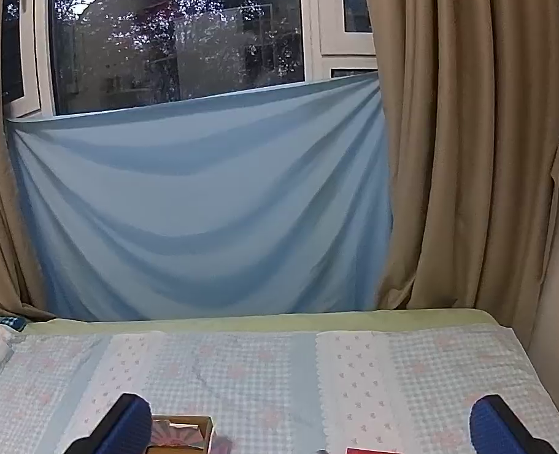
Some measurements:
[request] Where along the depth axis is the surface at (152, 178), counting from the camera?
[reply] 114.8 centimeters
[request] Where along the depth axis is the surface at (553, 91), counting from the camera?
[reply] 77.2 centimeters
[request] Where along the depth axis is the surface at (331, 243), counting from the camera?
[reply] 118.3 centimeters
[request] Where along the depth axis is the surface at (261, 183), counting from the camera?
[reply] 113.9 centimeters
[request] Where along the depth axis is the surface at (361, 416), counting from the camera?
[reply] 67.1 centimeters
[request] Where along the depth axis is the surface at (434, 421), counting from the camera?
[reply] 62.6 centimeters
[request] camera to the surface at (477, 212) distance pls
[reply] 91.0 centimeters
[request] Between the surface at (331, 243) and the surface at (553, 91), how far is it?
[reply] 82.5 centimeters
